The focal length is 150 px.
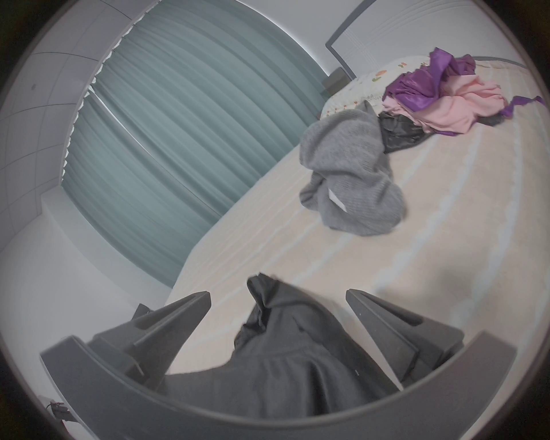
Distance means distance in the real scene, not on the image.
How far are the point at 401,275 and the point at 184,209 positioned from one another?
1.685 m

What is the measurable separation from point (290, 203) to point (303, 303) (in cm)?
26.8

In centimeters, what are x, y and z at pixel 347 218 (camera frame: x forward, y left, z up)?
(17.6, -9.1, 0.3)

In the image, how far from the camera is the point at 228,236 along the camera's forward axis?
61.2 cm

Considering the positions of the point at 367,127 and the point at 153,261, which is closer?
the point at 367,127

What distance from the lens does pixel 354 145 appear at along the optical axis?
16.8cm

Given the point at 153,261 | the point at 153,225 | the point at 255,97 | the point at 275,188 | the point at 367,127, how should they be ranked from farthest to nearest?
the point at 153,261
the point at 153,225
the point at 255,97
the point at 275,188
the point at 367,127

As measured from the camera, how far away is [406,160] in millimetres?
183

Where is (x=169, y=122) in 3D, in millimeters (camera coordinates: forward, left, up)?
(1011, 949, 881)

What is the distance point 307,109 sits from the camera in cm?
114.2

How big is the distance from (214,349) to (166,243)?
6.031 ft

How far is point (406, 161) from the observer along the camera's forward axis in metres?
0.180

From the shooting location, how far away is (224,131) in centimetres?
112.8

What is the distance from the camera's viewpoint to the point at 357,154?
0.512 feet

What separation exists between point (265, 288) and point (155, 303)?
2486 millimetres

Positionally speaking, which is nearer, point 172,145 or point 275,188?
point 275,188

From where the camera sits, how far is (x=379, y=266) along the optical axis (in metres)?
0.130

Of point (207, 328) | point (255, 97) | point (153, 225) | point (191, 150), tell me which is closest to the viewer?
point (207, 328)

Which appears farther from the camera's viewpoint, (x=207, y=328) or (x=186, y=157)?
(x=186, y=157)

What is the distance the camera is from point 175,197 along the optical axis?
1336 millimetres

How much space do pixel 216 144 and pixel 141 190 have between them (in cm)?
98.6

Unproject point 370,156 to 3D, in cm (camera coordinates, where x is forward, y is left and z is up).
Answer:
(15.7, -12.0, 7.9)

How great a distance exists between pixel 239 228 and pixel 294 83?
1.366m
